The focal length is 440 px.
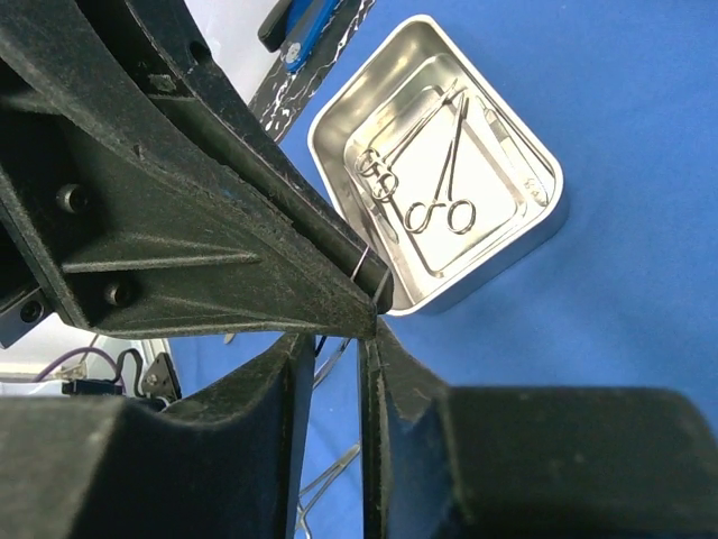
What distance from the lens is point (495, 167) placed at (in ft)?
1.13

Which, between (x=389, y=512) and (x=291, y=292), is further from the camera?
(x=291, y=292)

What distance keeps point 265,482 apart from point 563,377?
0.867ft

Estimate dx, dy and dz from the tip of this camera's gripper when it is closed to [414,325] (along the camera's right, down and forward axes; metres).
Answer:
(0.053, 0.025, 0.210)

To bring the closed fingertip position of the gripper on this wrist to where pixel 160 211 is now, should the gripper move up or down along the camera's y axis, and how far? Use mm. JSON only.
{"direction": "up", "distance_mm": 32}

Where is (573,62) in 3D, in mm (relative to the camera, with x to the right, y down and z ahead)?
(159, -156, 324)

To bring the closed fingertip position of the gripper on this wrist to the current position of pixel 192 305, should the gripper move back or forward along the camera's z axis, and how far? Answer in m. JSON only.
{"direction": "back", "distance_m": 0.024}

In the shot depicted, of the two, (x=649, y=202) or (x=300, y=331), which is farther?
(x=649, y=202)

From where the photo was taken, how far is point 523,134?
295 mm

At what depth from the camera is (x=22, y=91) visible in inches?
3.48

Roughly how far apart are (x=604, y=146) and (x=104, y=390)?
54.1cm

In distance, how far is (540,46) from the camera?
34.5 cm

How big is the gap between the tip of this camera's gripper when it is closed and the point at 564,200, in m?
0.20

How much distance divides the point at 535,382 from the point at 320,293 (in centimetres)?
22.6

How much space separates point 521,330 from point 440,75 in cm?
24.6

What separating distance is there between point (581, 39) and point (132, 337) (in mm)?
359

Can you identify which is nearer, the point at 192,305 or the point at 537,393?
the point at 537,393

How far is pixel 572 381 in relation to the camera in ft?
0.90

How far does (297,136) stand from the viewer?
52.0cm

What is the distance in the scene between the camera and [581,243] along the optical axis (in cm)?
29.1

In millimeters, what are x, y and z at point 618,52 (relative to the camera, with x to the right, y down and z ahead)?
(181, -154, 304)

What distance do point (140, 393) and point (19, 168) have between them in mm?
595

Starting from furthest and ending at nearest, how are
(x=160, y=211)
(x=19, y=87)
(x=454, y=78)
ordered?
(x=454, y=78), (x=160, y=211), (x=19, y=87)

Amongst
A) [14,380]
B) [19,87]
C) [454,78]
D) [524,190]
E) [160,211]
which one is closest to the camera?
[19,87]

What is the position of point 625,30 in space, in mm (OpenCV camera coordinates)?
(185, -169, 305)

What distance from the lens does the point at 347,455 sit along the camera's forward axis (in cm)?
37.0

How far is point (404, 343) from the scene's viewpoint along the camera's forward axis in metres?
0.36
